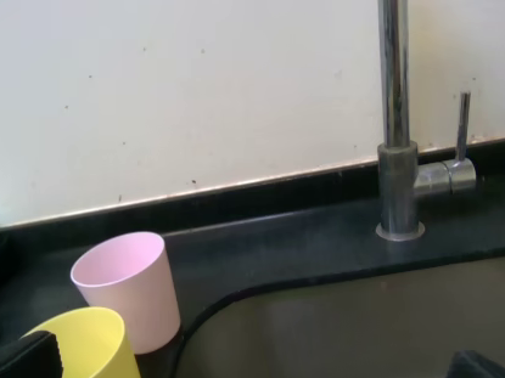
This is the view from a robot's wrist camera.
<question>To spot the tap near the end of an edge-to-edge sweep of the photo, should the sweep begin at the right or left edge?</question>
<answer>left</answer>
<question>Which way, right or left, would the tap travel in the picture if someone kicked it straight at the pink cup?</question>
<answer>left</answer>
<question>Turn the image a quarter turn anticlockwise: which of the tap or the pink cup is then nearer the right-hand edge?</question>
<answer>the pink cup</answer>
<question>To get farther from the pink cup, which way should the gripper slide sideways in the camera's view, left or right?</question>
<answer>right</answer>
